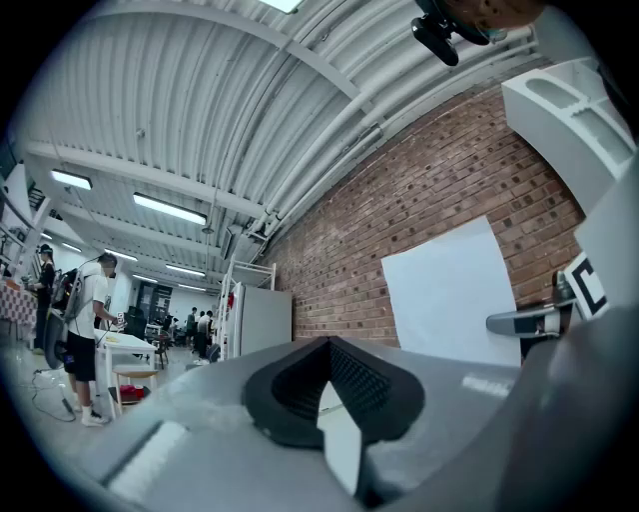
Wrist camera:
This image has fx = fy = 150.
(1) what's the real distance the spot at [382, 151] to the spot at [381, 331]
Measure in cm. Answer in a sentence.
Solution: I get 135.4 centimetres.
(2) what's the real distance the spot at [223, 238] to the spot at [237, 363]
Measure in cm. Answer in a sentence.
Solution: I get 359.5 centimetres.
(3) what's the real distance the spot at [352, 287] to the spot at [326, 152]
Measure in cm. Answer in a sentence.
Solution: I get 122.3 centimetres.
(4) Along the optical axis, what's the offset from the spot at [237, 363] to the spot at [352, 287], in cm? Tell me briefly.
Solution: Around 96.1 centimetres deeper.
(5) Need depth of the spot at [382, 151] from the camera. Measure in cm. Tell me briefly.
Solution: Depth: 105.6 centimetres.
(6) Depth check: which is nearer the camera, the spot at [223, 238] or the spot at [326, 152]? Tell me briefly.
Solution: The spot at [326, 152], it seems.
